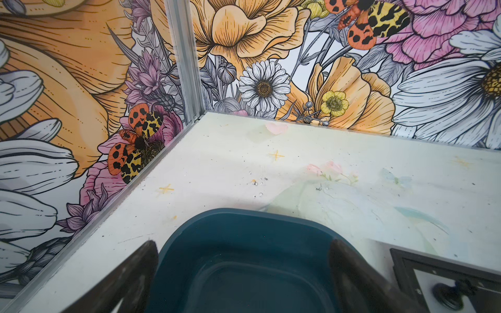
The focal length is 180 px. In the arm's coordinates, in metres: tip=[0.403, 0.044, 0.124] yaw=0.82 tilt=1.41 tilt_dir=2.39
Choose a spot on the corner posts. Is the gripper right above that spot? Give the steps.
Corner posts: pixel (181, 59)
Going straight down, the gripper lands: below the picture
Error right in the picture ≈ -0.144 m
Error up in the picture ≈ 0.417 m
Picture right, in the arm's axes = (cos(yaw), sin(yaw)) = (cos(0.82), sin(0.82)) = (0.682, 0.731)
Picture up, in the arm's axes = (-sin(yaw), cos(yaw)) = (-0.731, 0.682)
Move = error right × picture right + error up × picture up = -0.144 × (0.682, 0.731) + 0.417 × (-0.731, 0.682) = (-0.403, 0.179) m
New position = tip + move = (0.403, 0.044) + (-0.403, 0.179) = (0.000, 0.223) m
Distance to move = √((-0.403)² + 0.179²) = 0.441 m
Lined up (within 0.02 m)? 0.441 ≥ 0.02, so no
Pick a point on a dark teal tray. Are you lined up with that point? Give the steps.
Dark teal tray: pixel (244, 257)
Going straight down, the gripper lands: below the picture
Error right in the picture ≈ 0.001 m
Error up in the picture ≈ 0.042 m
Picture right, in the arm's axes = (cos(yaw), sin(yaw)) = (cos(0.82), sin(0.82)) = (0.682, 0.731)
Picture up, in the arm's axes = (-sin(yaw), cos(yaw)) = (-0.731, 0.682)
Move = error right × picture right + error up × picture up = 0.001 × (0.682, 0.731) + 0.042 × (-0.731, 0.682) = (-0.030, 0.029) m
New position = tip + move = (0.403, 0.044) + (-0.030, 0.029) = (0.373, 0.073) m
Distance to move = √((-0.030)² + 0.029²) = 0.042 m
Lined up (within 0.02 m)? 0.042 ≥ 0.02, so no
